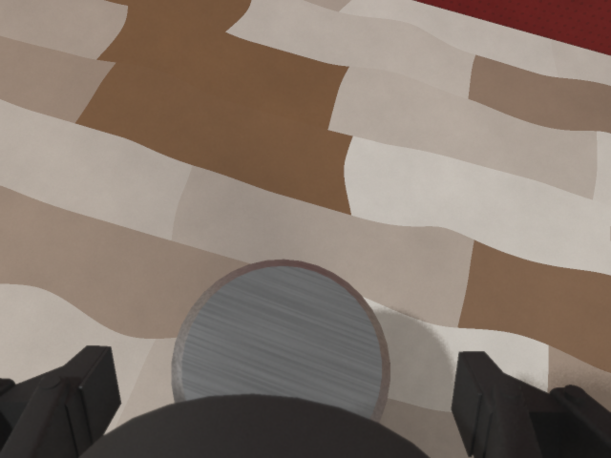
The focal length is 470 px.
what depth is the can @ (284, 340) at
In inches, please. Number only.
6.2
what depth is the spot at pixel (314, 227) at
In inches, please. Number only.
11.6
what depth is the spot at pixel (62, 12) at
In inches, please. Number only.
13.5
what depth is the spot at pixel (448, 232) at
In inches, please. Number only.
12.0
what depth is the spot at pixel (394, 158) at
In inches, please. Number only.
12.7
